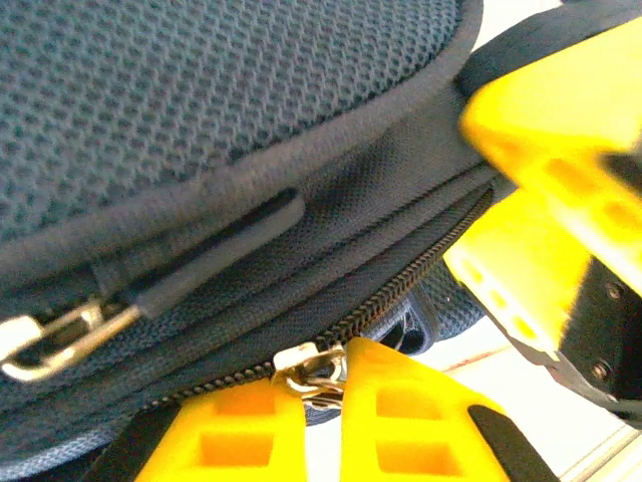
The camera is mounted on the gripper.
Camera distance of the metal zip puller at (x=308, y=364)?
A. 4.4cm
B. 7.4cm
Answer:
B. 7.4cm
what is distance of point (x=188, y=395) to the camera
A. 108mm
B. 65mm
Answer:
B. 65mm
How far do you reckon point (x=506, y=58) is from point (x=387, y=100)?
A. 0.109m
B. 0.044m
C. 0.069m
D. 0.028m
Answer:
B. 0.044m
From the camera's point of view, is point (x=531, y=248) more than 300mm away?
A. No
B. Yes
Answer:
A. No
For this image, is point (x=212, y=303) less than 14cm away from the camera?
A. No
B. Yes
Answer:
B. Yes
